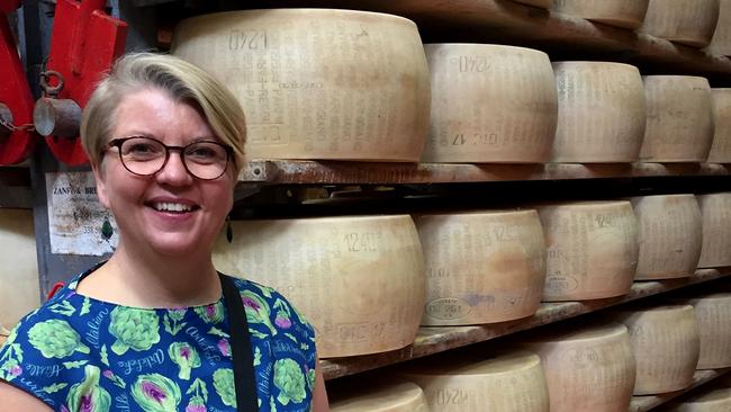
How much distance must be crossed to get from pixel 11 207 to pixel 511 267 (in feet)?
3.37

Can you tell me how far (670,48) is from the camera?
2.32 metres

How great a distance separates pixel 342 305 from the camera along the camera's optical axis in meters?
1.34

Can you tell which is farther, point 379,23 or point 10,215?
point 10,215

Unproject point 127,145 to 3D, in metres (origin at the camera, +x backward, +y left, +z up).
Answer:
(-0.82, 0.24, 0.06)

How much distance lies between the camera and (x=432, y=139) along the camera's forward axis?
1.62 metres

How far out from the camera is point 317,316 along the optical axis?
1.33 meters

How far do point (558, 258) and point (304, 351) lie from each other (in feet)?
3.47

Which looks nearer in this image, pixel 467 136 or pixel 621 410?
pixel 467 136

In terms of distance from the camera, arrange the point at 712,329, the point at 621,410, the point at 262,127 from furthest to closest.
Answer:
the point at 712,329 > the point at 621,410 > the point at 262,127

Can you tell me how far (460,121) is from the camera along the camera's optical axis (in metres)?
1.61

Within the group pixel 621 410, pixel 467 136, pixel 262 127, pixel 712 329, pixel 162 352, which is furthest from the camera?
pixel 712 329

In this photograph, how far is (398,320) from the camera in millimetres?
1411

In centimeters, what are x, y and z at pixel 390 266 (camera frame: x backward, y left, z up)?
(-138, -4, -10)

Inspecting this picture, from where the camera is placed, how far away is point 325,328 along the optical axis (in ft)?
4.38

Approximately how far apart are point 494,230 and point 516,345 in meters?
0.45

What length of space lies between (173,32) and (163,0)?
0.15 m

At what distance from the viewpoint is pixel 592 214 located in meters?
1.94

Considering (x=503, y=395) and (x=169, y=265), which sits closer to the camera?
(x=169, y=265)

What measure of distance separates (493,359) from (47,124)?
3.61 feet

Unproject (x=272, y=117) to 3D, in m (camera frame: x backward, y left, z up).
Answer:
(-1.27, 0.15, 0.14)

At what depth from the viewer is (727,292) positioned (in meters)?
2.72

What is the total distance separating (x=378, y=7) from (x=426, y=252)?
51 cm
